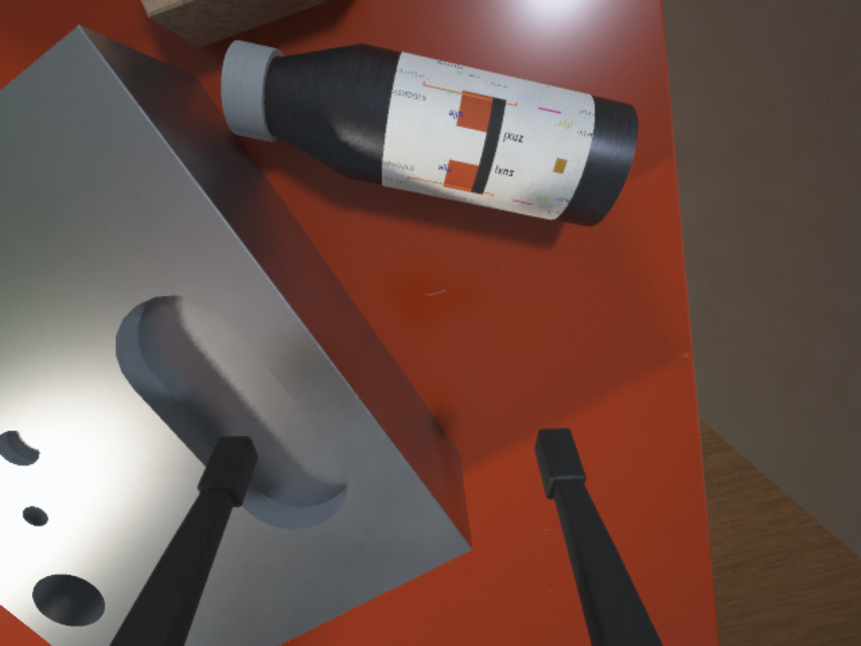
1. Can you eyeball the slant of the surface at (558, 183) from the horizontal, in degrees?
26
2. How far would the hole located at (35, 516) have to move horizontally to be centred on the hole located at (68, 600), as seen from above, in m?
0.041
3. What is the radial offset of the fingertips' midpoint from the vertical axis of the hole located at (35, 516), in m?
0.141
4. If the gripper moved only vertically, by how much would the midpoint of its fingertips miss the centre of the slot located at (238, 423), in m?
0.056
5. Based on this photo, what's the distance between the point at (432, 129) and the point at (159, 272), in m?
0.095
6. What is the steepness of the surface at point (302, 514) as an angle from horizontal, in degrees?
89
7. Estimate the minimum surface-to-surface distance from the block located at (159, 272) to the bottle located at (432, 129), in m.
0.006
